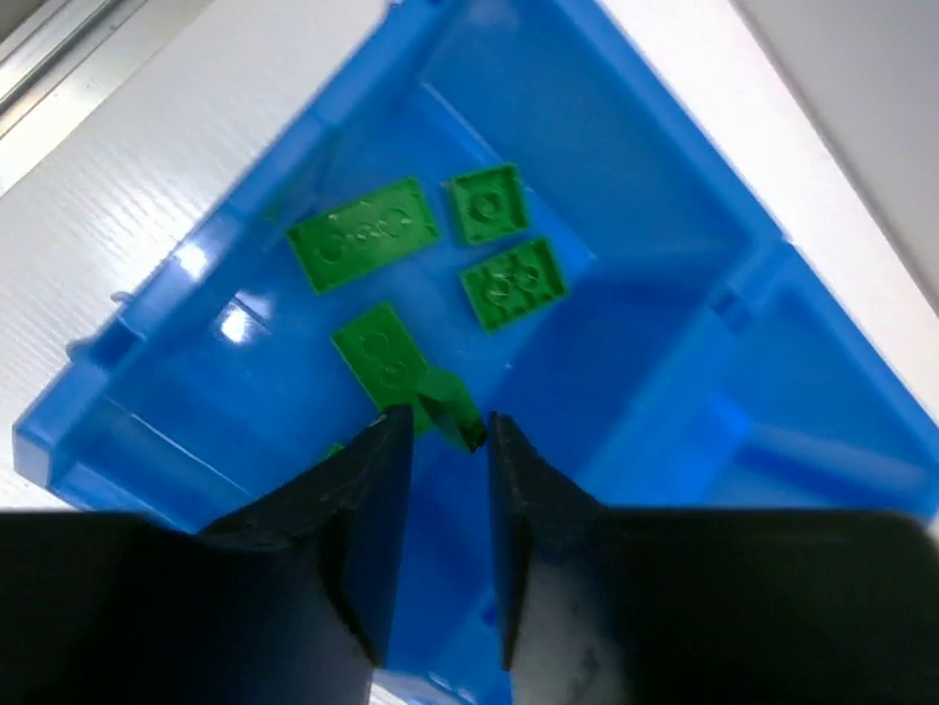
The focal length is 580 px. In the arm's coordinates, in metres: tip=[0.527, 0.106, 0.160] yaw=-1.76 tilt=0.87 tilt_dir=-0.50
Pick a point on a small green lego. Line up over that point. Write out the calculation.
Small green lego: at (487, 197)
Going straight down, the gripper lands at: (446, 422)
Error right in the image: about 0.055 m
Error up in the image: about 0.083 m
Image right, in the arm's axes = (cos(yaw), sin(yaw)) = (cos(-1.76), sin(-1.76)) = (-0.188, -0.982)
Image up, in the arm's axes = (-sin(yaw), cos(yaw)) = (0.982, -0.188)
Move = error right * image right + error up * image up = 0.055 * (-0.188, -0.982) + 0.083 * (0.982, -0.188) = (0.071, -0.070) m
Target = tip + move = (0.527, 0.106) + (0.071, -0.070) = (0.598, 0.036) m
Length of the move = sqrt(0.071^2 + (-0.070)^2) = 0.100 m
Lined up to begin with (within 0.02 m)? 0.100 >= 0.02, so no
